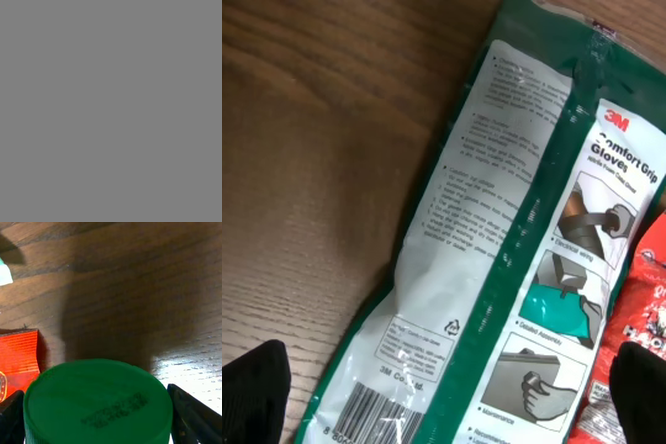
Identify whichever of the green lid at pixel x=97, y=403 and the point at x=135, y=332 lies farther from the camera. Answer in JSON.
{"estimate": "point at x=135, y=332"}
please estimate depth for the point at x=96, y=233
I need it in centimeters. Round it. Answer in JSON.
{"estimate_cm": 10}
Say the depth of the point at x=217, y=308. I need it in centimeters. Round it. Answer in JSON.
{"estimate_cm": 10}
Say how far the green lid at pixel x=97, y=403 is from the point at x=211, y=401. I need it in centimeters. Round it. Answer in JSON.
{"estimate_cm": 8}
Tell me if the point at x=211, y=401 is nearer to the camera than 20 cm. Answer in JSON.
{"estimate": true}
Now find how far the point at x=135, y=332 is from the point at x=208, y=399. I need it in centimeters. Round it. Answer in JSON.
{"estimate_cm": 6}
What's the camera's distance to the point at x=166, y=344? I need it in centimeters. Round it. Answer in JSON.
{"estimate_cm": 11}
